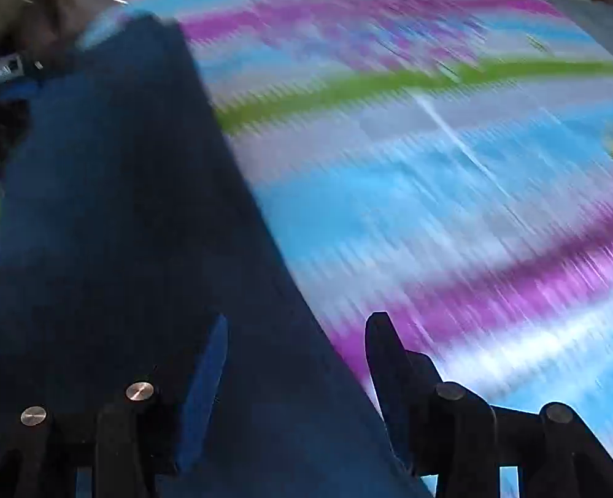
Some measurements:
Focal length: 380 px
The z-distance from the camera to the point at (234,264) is 20.7 centimeters.
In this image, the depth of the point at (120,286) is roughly 19.7 centimeters.
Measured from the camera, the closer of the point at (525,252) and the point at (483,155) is the point at (525,252).
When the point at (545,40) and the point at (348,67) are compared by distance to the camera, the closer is the point at (348,67).
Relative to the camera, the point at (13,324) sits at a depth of 17.8 centimeters.
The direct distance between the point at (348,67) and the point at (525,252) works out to 22.0 centimeters.
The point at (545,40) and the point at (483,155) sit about 31.1 centimeters from each other.
